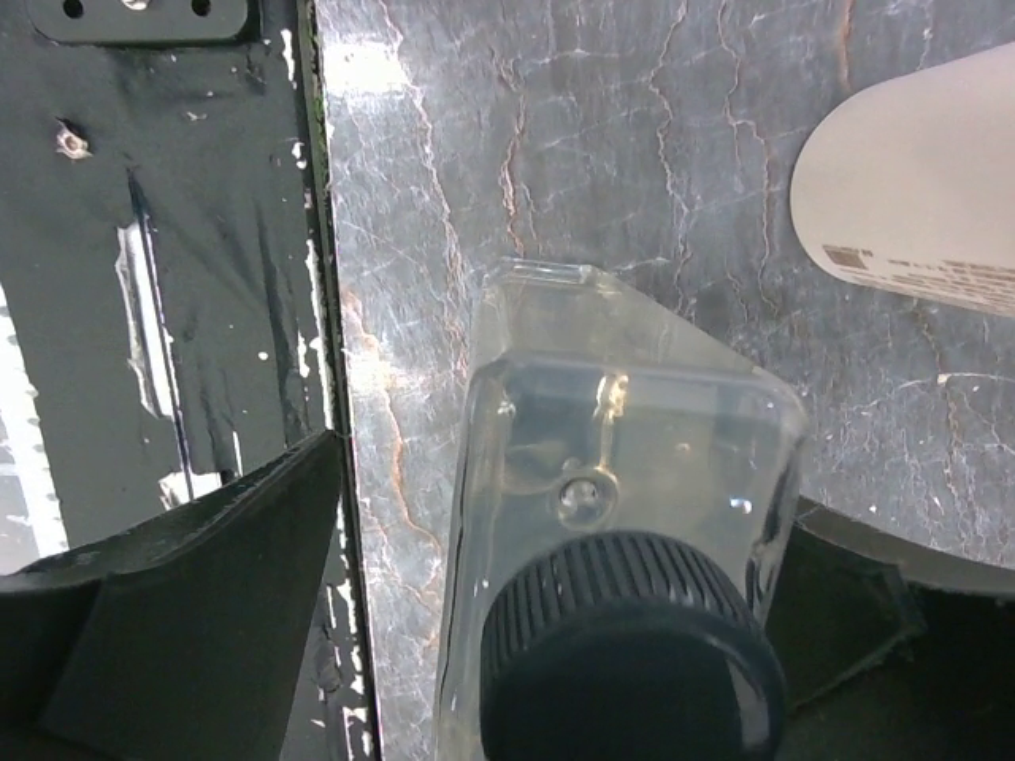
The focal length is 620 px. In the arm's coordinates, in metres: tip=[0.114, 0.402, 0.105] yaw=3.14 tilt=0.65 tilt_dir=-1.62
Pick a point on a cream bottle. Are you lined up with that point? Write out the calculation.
Cream bottle: pixel (928, 197)
Spot straight below the gripper: (499, 452)
Offset right in the image ≈ 0.109 m
Offset up in the image ≈ 0.060 m
Image right, in the arm's axes = (cos(yaw), sin(yaw)) = (cos(3.14), sin(3.14)) = (-1.000, 0.002)
Image up, in the arm's axes = (-sin(yaw), cos(yaw)) = (-0.002, -1.000)
Move = offset right · image right + offset up · image up = 0.109 · (-1.000, 0.002) + 0.060 · (-0.002, -1.000) = (-0.109, -0.060) m
Goal = tip + move = (0.114, 0.402) + (-0.109, -0.060) = (0.005, 0.342) m
Length of the move = √((-0.109)² + (-0.060)²) = 0.124 m
Lined up (within 0.02 m)? 0.124 ≥ 0.02, so no
